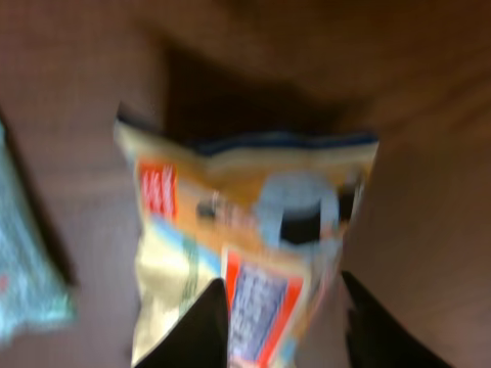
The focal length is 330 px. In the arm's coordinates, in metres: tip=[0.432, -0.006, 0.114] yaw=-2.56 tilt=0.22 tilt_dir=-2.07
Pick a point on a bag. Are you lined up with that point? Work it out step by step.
Bag: pixel (247, 235)
Going straight down, the gripper lands at: (254, 237)
Gap right in the picture ~ -0.003 m
Gap up in the picture ~ 0.001 m
Picture right, in the arm's axes = (cos(yaw), sin(yaw)) = (cos(-2.56), sin(-2.56)) = (-0.836, -0.549)
Picture up, in the arm's axes = (-sin(yaw), cos(yaw)) = (0.549, -0.836)
Move = gap right * picture right + gap up * picture up = -0.003 * (-0.836, -0.549) + 0.001 * (0.549, -0.836) = (0.003, 0.001) m
Goal = tip + move = (0.432, -0.006) + (0.003, 0.001) = (0.435, -0.005) m
Length of the move = sqrt(0.003**2 + 0.001**2) = 0.003 m
Lined up (within 0.02 m)? 0.003 < 0.02, so yes
